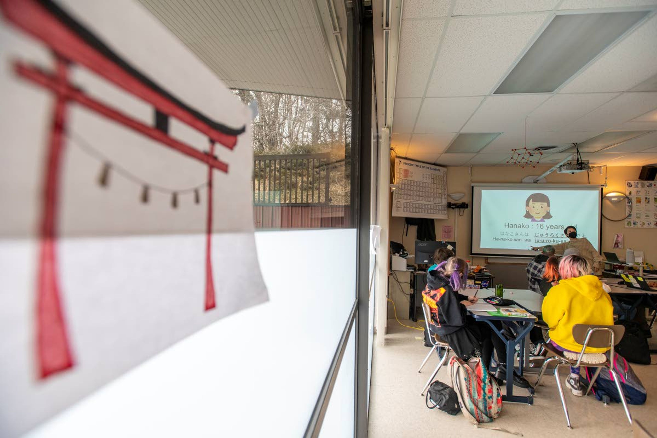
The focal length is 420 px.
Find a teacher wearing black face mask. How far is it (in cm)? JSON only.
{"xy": [579, 247], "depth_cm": 474.9}
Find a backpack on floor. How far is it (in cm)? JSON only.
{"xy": [475, 390], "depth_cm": 272.2}
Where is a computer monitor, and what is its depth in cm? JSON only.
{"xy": [430, 250], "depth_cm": 483.1}
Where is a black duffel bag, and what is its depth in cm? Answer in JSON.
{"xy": [633, 344], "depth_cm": 350.7}
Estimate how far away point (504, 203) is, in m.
5.741
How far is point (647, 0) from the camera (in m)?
2.290
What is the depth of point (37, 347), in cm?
86.5
